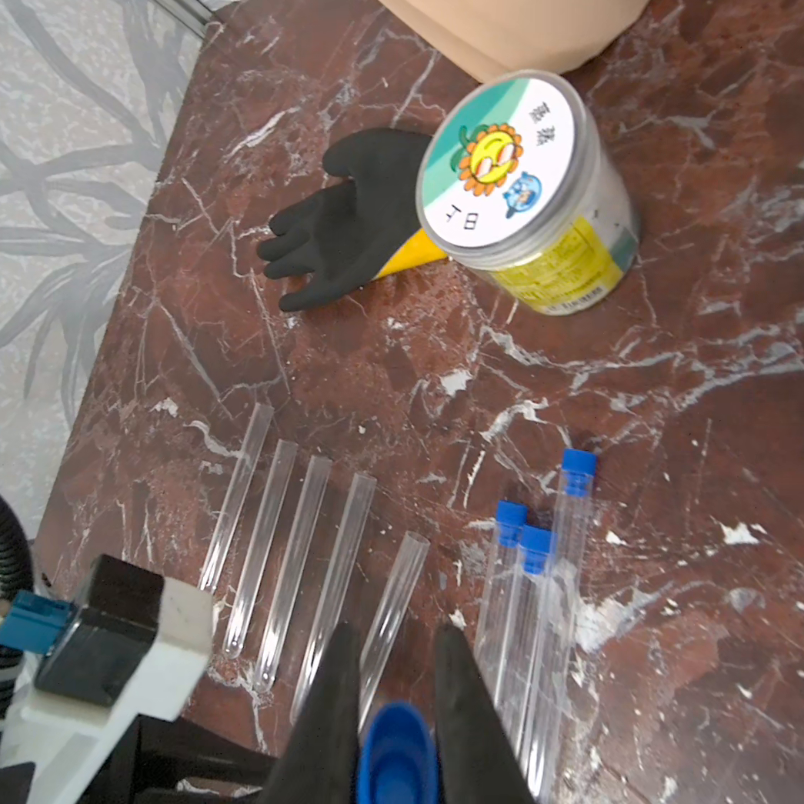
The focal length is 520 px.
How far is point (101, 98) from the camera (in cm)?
67.8
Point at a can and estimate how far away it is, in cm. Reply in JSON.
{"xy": [525, 209], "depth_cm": 21.4}
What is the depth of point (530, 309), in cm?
29.9
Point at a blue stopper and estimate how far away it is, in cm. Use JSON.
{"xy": [397, 777], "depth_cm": 7.6}
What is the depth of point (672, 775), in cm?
20.9
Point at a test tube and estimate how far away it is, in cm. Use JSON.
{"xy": [258, 425], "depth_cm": 42.2}
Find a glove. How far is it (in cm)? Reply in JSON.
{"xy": [351, 235], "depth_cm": 38.6}
